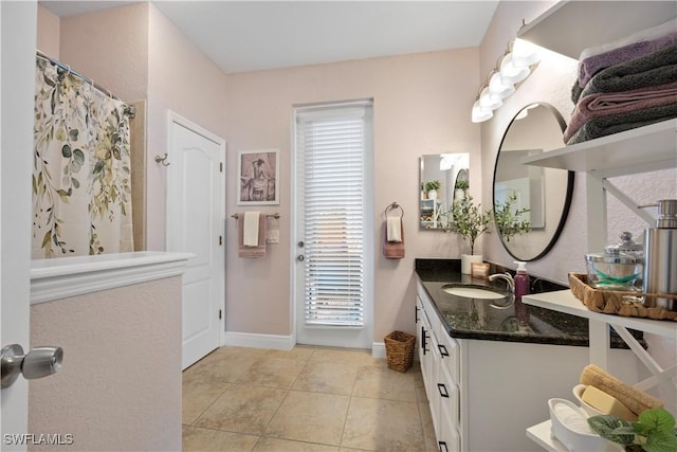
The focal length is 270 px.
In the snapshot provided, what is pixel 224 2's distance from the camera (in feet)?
6.28

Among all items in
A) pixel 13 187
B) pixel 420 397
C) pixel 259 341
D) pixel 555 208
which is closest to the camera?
pixel 13 187

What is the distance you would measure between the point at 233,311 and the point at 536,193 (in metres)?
2.72

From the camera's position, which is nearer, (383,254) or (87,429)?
(87,429)

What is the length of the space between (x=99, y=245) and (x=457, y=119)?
287cm

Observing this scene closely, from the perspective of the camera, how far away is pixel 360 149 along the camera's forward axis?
2.62 m

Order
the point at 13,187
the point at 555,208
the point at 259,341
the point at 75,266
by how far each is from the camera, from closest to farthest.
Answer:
the point at 13,187
the point at 75,266
the point at 555,208
the point at 259,341

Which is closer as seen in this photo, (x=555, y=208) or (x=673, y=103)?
(x=673, y=103)

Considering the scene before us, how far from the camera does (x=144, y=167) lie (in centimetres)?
190

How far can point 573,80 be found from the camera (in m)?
1.18

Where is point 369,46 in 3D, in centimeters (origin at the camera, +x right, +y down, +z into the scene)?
(27, -158, 234)

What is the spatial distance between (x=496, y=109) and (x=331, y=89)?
1.46 meters

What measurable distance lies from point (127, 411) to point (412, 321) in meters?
2.09

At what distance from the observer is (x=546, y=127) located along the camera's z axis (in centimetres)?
138

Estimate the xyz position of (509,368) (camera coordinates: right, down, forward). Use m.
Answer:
(0.58, 0.48, 0.90)

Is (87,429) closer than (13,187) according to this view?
No

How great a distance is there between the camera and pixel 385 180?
2.47 metres

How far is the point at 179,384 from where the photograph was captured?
1116mm

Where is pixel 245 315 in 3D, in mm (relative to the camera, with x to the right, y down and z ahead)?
(-938, 911, 2688)

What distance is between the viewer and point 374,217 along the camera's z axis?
8.17 feet

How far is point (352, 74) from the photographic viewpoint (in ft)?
8.34

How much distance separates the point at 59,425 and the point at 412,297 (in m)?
2.23

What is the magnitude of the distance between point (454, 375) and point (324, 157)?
218 centimetres
